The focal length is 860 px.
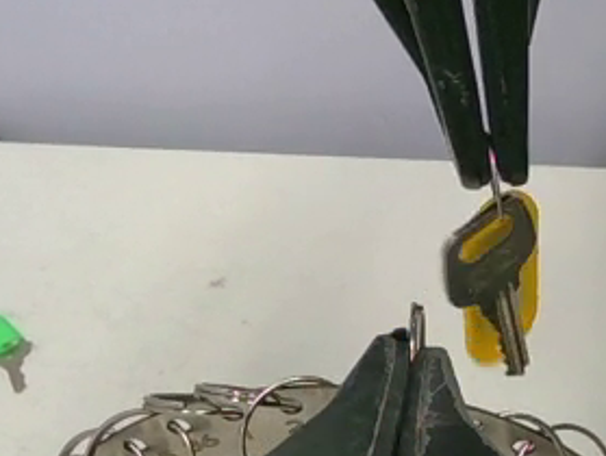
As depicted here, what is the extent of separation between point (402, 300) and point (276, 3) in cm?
30.5

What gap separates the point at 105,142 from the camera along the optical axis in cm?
88.3

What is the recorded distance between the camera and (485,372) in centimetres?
50.1

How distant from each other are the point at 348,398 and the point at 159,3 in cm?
71.1

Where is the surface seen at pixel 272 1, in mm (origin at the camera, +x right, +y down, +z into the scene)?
(-23, -190, 740)

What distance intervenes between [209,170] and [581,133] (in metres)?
0.320

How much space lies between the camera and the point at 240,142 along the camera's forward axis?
0.831m

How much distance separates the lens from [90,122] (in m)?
0.876

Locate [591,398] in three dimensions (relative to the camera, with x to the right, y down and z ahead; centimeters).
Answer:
(16.5, 9.8, 46.9)

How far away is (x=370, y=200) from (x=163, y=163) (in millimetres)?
201

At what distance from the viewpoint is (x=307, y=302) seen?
1.914 ft

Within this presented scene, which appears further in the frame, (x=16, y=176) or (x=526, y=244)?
(x=16, y=176)

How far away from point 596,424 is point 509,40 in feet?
1.164

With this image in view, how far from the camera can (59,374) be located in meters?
0.563

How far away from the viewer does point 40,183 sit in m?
0.777

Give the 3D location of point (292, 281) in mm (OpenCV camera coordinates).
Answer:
(-6, 38, 607)

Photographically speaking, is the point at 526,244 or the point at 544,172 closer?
the point at 526,244

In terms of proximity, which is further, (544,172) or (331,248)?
(544,172)

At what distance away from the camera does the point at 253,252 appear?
643mm

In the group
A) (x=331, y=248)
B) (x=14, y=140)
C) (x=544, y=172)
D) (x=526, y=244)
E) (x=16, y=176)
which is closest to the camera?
(x=526, y=244)

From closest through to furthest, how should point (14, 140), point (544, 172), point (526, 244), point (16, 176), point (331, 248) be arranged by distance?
point (526, 244) < point (331, 248) < point (544, 172) < point (16, 176) < point (14, 140)

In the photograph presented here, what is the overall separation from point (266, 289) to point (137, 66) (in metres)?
0.315

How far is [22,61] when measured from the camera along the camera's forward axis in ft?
2.827
